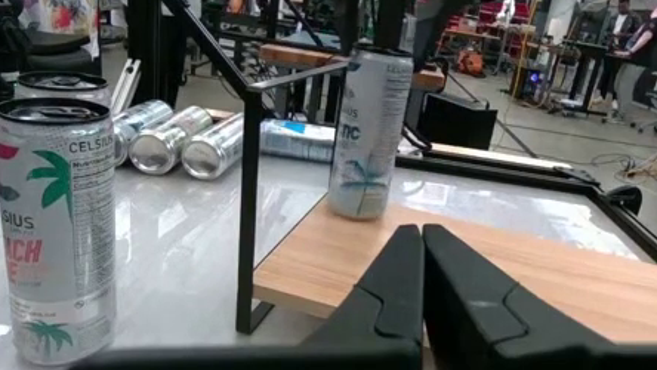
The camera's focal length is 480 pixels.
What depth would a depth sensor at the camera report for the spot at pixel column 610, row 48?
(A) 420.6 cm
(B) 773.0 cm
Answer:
A
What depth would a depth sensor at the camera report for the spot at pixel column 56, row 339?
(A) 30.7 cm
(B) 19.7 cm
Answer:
A
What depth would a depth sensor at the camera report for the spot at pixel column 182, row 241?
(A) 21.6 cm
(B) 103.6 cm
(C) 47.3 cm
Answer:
C
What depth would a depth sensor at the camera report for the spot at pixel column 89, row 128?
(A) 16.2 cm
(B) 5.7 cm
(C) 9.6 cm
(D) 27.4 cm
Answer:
D
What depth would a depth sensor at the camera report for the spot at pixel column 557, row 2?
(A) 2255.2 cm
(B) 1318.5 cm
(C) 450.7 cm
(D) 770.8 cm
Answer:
C
